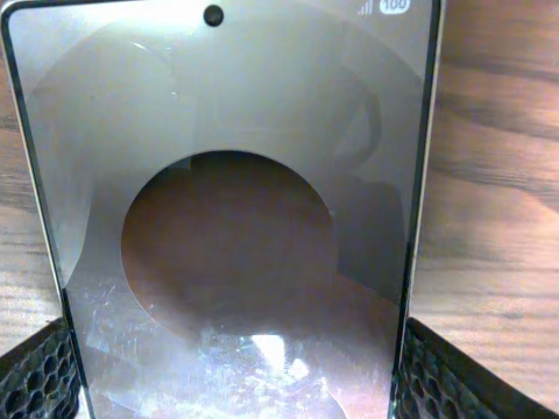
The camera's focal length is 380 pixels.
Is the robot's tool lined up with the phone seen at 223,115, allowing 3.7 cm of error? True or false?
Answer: false
